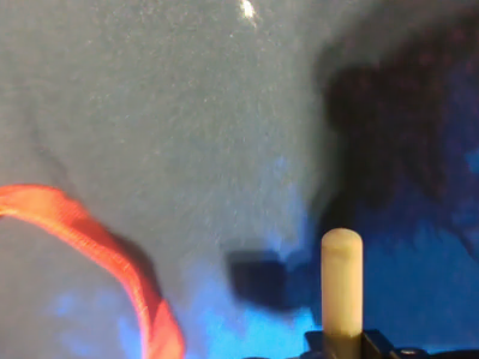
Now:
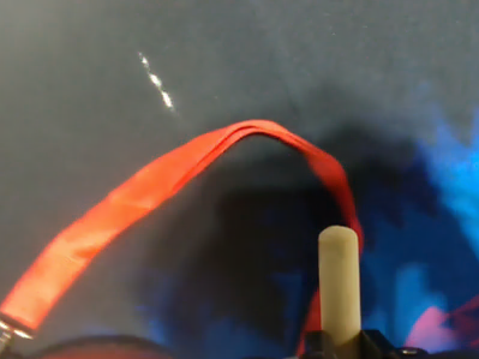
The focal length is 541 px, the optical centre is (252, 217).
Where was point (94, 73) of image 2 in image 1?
out of view
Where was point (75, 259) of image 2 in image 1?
out of view
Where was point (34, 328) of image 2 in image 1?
out of view
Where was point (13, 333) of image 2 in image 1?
out of view
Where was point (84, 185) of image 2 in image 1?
out of view
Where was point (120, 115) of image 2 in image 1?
out of view
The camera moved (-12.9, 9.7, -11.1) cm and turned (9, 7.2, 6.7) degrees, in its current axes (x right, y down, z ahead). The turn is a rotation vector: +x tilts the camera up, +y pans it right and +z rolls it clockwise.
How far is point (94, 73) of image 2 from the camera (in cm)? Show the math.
Match in image 1: out of view, so can't triangulate
Depth by eye ~ 32.8 cm
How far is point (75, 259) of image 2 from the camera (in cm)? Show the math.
Match in image 1: out of view, so can't triangulate
Depth by eye ~ 34.2 cm
